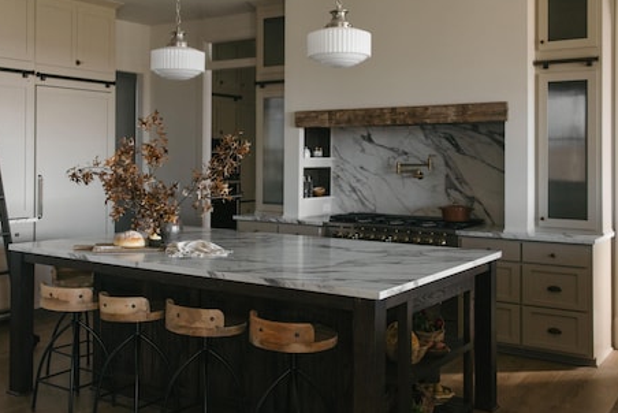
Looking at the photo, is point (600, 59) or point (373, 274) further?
point (600, 59)

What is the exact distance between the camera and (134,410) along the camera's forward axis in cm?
351

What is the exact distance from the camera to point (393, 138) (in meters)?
6.13

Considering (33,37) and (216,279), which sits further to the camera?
(33,37)

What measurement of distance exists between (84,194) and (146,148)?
2759 mm

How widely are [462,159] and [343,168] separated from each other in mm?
1132

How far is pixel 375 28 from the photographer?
18.5 ft

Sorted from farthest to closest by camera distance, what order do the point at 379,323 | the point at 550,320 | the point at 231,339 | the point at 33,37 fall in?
the point at 33,37 → the point at 550,320 → the point at 231,339 → the point at 379,323

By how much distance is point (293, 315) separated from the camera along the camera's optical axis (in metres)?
3.43

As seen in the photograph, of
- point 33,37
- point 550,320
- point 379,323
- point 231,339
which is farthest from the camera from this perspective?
point 33,37

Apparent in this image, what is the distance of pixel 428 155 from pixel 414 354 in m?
2.98

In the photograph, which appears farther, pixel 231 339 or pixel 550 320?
pixel 550 320

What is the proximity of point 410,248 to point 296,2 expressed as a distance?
2937 mm

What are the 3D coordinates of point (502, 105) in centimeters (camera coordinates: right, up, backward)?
(139, 73, -507)

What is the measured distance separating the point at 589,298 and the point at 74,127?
175 inches

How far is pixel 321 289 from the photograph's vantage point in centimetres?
282

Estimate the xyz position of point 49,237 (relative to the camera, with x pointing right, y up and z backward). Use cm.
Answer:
(-229, -27, -606)

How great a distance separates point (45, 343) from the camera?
17.0 feet

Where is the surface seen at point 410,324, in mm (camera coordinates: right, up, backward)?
(426, -496, -2959)

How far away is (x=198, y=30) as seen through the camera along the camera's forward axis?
7.08 metres

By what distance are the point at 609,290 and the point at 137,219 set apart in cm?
346

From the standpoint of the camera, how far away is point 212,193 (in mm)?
3990

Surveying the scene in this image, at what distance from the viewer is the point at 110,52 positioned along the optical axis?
656 cm
